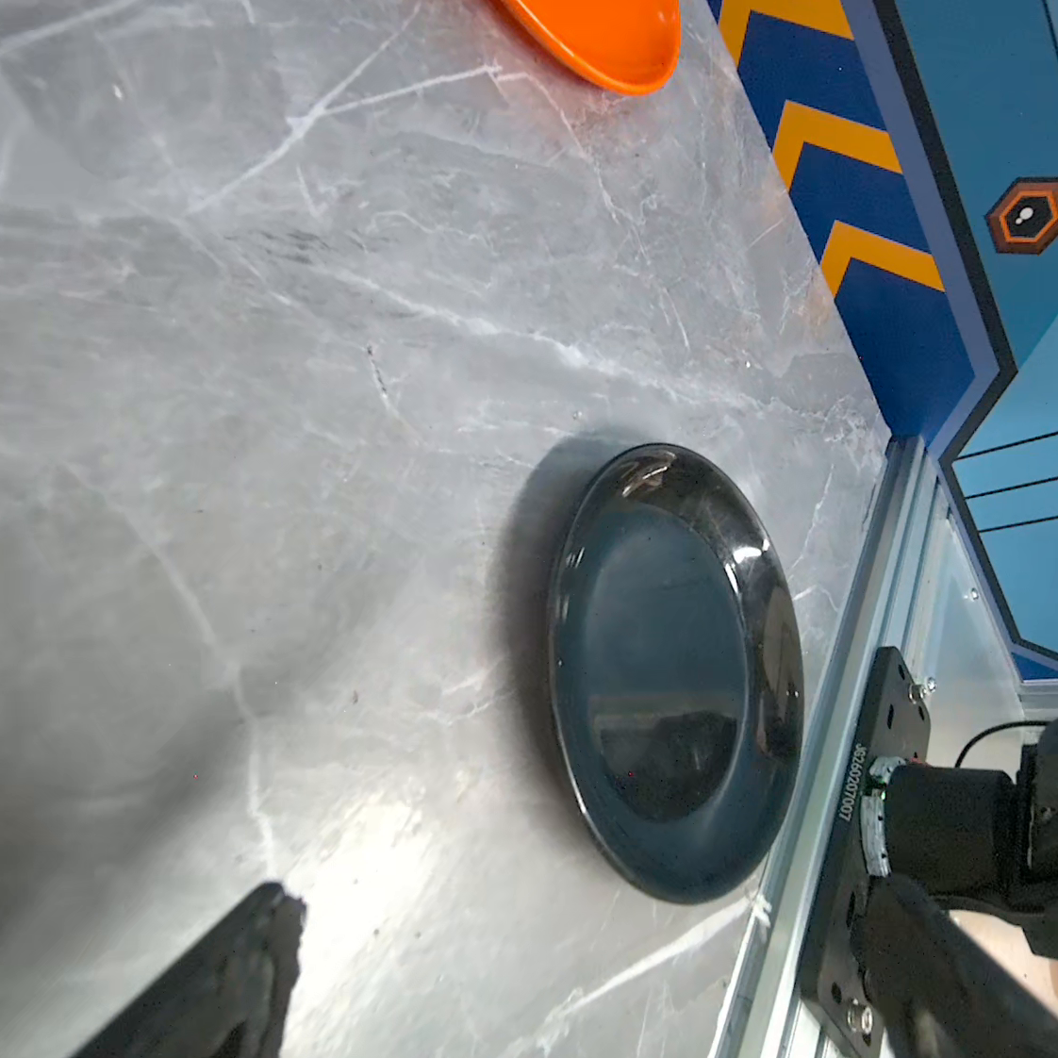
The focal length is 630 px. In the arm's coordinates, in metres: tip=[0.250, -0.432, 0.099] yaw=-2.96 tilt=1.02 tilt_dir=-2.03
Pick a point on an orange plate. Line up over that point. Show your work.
Orange plate: at (610, 41)
Where the gripper would land: (338, 861)
Offset right in the picture ≈ 0.079 m
Offset up in the picture ≈ 0.297 m
Picture right, in the arm's axes = (cos(yaw), sin(yaw)) = (cos(-2.96), sin(-2.96)) = (-0.984, -0.181)
Picture up, in the arm's axes = (-sin(yaw), cos(yaw)) = (0.181, -0.984)
Move = offset right * picture right + offset up * picture up = 0.079 * (-0.984, -0.181) + 0.297 * (0.181, -0.984) = (-0.024, -0.307) m
Goal = tip + move = (0.250, -0.432) + (-0.024, -0.307) = (0.226, -0.739) m
Distance to move = sqrt((-0.024)^2 + (-0.307)^2) = 0.308 m
Lined up before the move (within 0.02 m)? 0.308 >= 0.02, so no
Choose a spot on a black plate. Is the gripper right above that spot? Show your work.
Black plate: at (673, 615)
Where the gripper would land: (338, 861)
Offset right in the picture ≈ 0.125 m
Offset up in the picture ≈ 0.072 m
Picture right, in the arm's axes = (cos(yaw), sin(yaw)) = (cos(-2.96), sin(-2.96)) = (-0.984, -0.181)
Picture up, in the arm's axes = (-sin(yaw), cos(yaw)) = (0.181, -0.984)
Move = offset right * picture right + offset up * picture up = 0.125 * (-0.984, -0.181) + 0.072 * (0.181, -0.984) = (-0.110, -0.093) m
Goal = tip + move = (0.250, -0.432) + (-0.110, -0.093) = (0.140, -0.525) m
Distance to move = sqrt((-0.110)^2 + (-0.093)^2) = 0.144 m
Lined up (within 0.02 m)? 0.144 >= 0.02, so no
